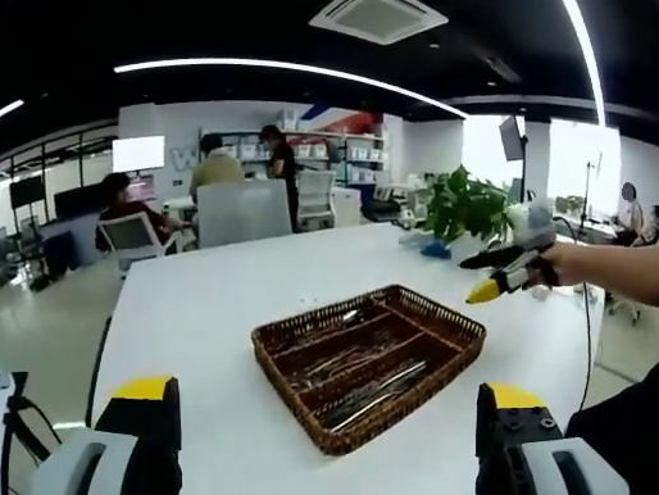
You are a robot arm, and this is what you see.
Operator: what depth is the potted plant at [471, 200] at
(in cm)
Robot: Roughly 74.1 centimetres.
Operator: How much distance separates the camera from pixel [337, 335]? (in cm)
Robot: Roughly 43.8 centimetres.
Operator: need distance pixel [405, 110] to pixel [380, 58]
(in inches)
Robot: Roughly 109.3 inches.
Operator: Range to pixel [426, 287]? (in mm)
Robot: Roughly 709 millimetres.
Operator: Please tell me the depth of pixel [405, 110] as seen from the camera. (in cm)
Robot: Roughly 580.8 centimetres.
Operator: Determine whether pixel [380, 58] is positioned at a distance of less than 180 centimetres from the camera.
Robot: No.
